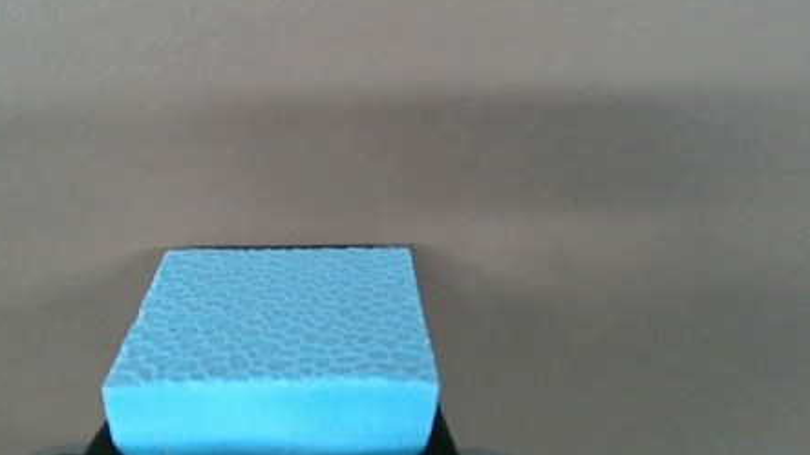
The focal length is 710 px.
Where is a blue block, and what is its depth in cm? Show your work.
Position in the image: (269, 391)
Endpoints: (108, 420), (432, 420)
Size in the image = 432 - 108 = 324 px
True size: about 5.6 cm
Distance = focal length * true size / size in the image = 710 * 5.6 / 324 = 12.3 cm
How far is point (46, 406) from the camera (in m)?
0.188
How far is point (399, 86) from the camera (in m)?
0.173
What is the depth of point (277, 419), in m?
0.121
